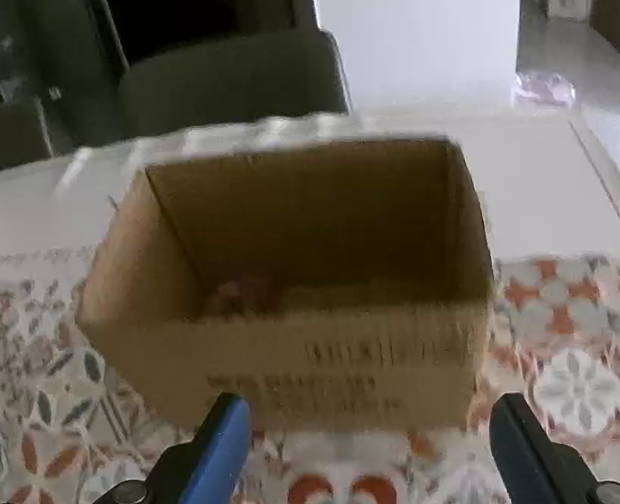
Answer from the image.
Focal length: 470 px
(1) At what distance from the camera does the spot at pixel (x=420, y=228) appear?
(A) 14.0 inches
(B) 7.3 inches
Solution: A
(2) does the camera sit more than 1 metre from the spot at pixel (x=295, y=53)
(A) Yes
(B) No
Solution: B
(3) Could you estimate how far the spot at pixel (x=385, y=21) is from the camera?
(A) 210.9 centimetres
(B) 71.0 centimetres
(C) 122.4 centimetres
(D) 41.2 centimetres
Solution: C
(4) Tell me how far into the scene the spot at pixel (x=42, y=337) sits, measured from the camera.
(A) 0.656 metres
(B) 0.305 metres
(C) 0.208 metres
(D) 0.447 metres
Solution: D
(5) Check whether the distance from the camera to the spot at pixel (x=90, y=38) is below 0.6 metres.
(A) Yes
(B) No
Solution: B
